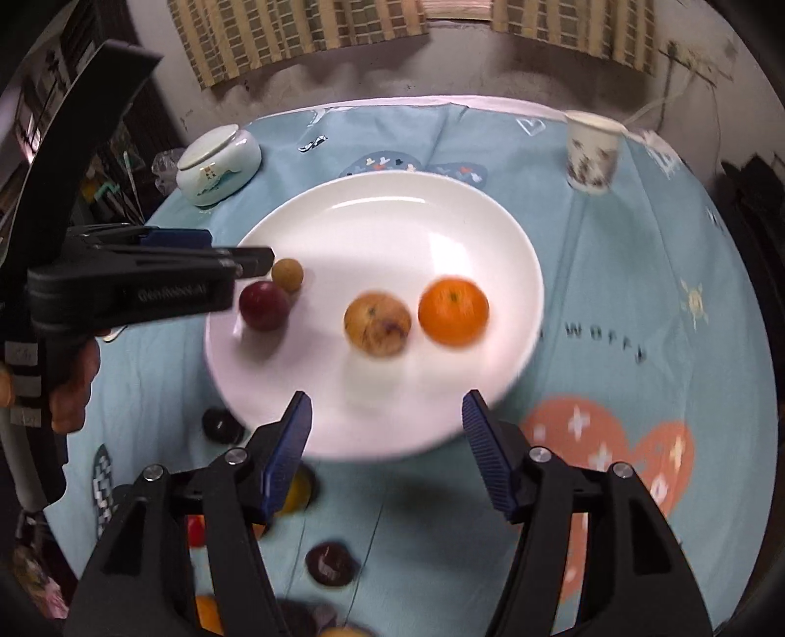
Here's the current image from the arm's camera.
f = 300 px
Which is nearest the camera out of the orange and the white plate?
orange

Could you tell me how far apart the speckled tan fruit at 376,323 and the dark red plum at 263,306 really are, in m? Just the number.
0.086

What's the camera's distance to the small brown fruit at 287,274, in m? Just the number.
0.227

